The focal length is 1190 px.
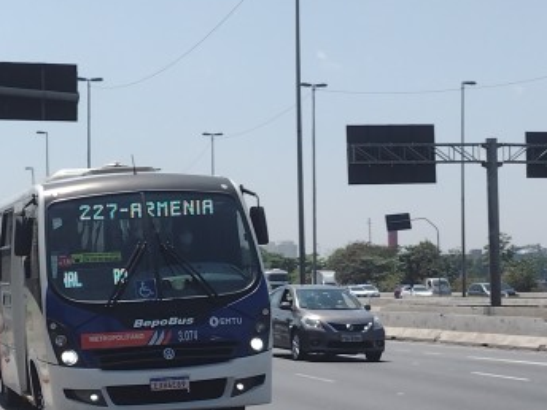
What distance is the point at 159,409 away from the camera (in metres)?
12.3

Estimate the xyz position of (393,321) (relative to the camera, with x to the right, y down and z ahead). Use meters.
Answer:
(3.76, 3.67, 37.65)

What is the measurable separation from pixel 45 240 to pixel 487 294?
6541 cm

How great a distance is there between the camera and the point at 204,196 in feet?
43.0

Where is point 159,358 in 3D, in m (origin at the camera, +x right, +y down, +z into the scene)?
(-1.17, 1.59, 12.23)

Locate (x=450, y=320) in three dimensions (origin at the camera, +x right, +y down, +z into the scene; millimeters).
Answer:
(5086, 3321, 34589)

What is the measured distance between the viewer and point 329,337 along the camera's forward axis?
82.4ft

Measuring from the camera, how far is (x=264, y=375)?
42.0ft

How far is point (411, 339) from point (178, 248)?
79.5 ft

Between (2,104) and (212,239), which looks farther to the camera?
(2,104)

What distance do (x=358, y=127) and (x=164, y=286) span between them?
3779cm

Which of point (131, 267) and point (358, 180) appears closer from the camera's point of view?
point (131, 267)

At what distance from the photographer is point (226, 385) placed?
12554 millimetres

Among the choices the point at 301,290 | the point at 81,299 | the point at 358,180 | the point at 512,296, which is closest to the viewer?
the point at 81,299

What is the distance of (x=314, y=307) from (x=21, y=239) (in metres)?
13.7

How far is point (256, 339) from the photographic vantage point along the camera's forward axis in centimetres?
1271

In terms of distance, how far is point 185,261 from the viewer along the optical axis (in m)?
12.7

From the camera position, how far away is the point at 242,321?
1260cm

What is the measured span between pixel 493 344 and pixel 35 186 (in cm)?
2041

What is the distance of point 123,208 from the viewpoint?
1281 centimetres

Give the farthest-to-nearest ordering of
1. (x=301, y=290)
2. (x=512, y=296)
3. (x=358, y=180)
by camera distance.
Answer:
(x=512, y=296) > (x=358, y=180) > (x=301, y=290)

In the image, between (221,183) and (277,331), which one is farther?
(277,331)

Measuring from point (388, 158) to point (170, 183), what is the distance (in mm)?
37540
